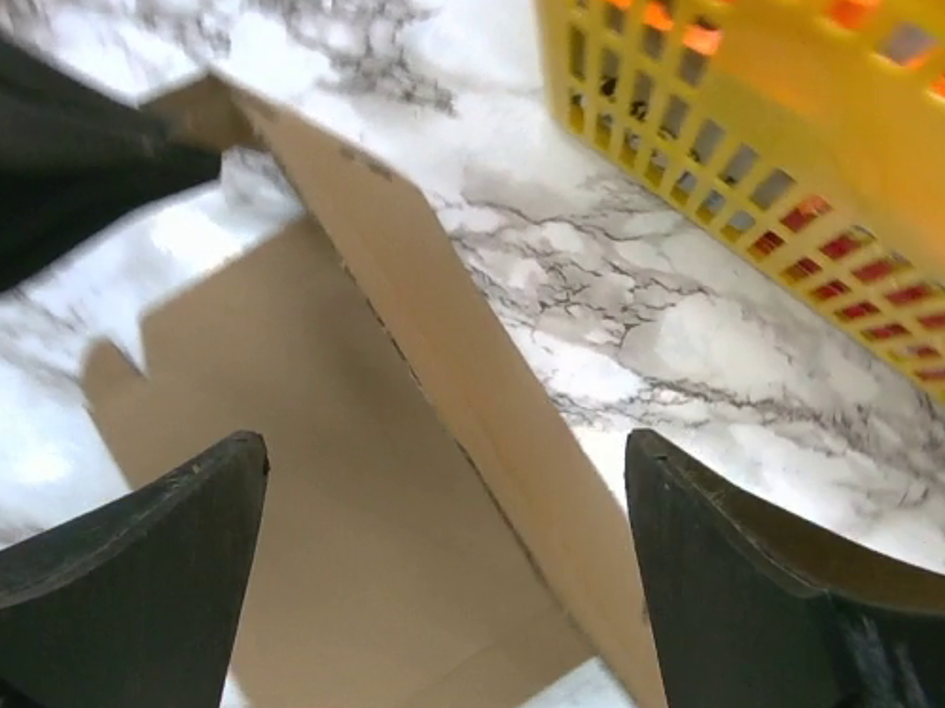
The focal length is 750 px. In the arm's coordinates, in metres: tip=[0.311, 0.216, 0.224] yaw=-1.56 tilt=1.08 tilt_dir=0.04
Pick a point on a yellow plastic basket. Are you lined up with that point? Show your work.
Yellow plastic basket: at (832, 72)
Where the gripper would land, going straight down: (484, 480)
Offset right in the picture ≈ 0.098 m
Offset up in the picture ≈ 0.096 m
Picture right, in the arm's axes = (cos(yaw), sin(yaw)) = (cos(-1.56), sin(-1.56)) = (0.011, -1.000)
Picture up, in the arm's axes = (-sin(yaw), cos(yaw)) = (1.000, 0.011)
Move = offset right × picture right + offset up × picture up = 0.098 × (0.011, -1.000) + 0.096 × (1.000, 0.011) = (0.097, -0.097) m
Goal = tip + move = (0.311, 0.216) + (0.097, -0.097) = (0.408, 0.119) m
Distance to move = √(0.097² + (-0.097)²) = 0.137 m
Lined up (within 0.02 m)? 0.137 ≥ 0.02, so no
